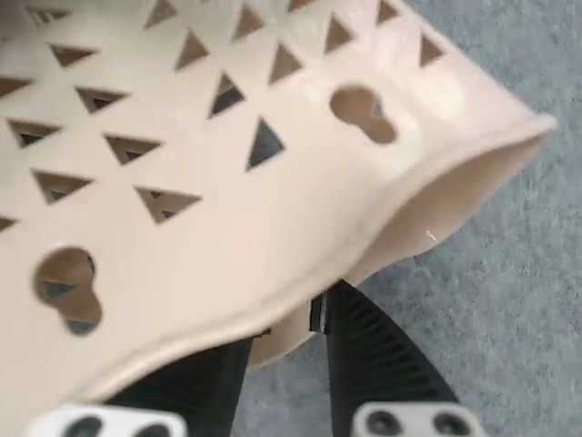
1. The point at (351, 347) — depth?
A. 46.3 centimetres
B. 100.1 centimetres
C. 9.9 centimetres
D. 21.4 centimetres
C. 9.9 centimetres
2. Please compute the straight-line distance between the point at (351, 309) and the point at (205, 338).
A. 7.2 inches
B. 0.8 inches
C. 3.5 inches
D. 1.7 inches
D. 1.7 inches
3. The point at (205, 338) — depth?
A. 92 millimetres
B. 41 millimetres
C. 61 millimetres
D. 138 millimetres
A. 92 millimetres
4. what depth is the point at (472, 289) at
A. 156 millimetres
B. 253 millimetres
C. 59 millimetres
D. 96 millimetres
B. 253 millimetres
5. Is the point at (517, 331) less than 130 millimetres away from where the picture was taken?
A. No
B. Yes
A. No
